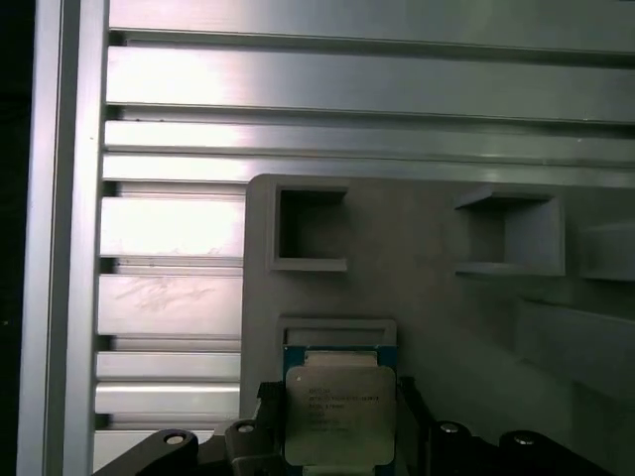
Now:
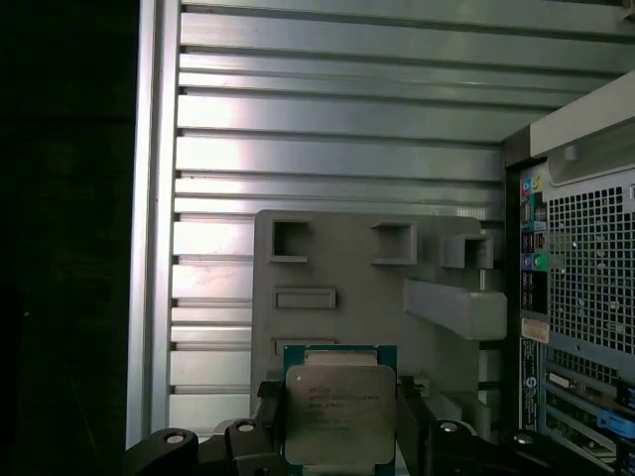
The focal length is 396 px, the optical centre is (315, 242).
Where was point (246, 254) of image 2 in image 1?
[231, 255]
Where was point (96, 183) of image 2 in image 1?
hidden
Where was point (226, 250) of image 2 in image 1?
[196, 248]
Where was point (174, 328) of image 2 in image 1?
[101, 389]
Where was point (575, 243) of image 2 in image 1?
out of view
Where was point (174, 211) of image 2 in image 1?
[102, 179]
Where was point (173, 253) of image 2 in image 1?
[100, 252]
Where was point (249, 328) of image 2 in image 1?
[236, 390]
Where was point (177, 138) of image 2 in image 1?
[108, 48]
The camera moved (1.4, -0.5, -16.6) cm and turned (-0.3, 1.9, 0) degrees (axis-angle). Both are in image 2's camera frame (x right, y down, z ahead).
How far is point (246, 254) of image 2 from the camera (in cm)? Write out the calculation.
Same point in image 1: (231, 255)
Lens distortion: small
Corrected for the turn = (231, 255) rotated by (0.3, -1.9, 0) degrees = (217, 253)
Shift in x = 217 − 246 = -29 px
Pixels from centre = 217 − 315 = -98 px
Depth = (focal length × move right − pixels from centre × move ahead) / shift = (396 × 1.4 − (-98) × (-16.6)) / (-29) = (554.4 − 1626.8) / (-29) = -1072.4 / (-29) = 37.0 cm
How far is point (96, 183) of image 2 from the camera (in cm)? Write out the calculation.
Same point in image 1: hidden, so can't triangulate
Estimated depth ≈ 116.8 cm
